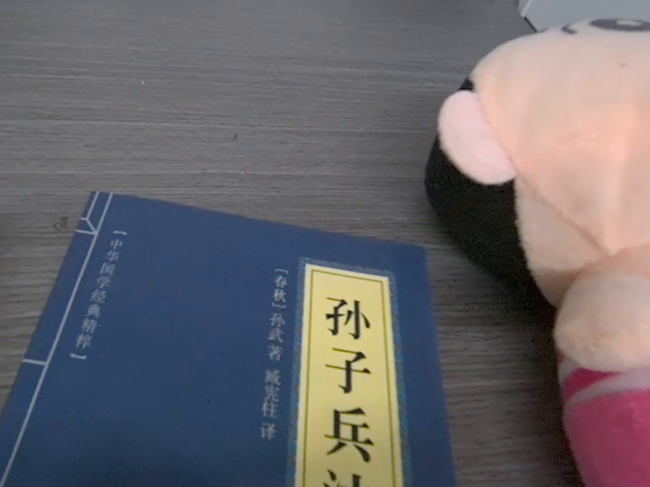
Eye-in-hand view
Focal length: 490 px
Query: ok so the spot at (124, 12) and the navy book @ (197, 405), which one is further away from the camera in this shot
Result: the spot at (124, 12)
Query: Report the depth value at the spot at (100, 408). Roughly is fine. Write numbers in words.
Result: one hundred thirty millimetres
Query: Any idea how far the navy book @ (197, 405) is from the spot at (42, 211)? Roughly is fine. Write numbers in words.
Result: one hundred millimetres
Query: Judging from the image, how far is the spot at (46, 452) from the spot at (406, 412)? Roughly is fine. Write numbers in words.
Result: one hundred six millimetres
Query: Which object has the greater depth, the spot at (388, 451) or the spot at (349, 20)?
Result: the spot at (349, 20)
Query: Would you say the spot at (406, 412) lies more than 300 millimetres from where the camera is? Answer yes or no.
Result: no
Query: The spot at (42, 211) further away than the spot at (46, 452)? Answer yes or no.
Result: yes
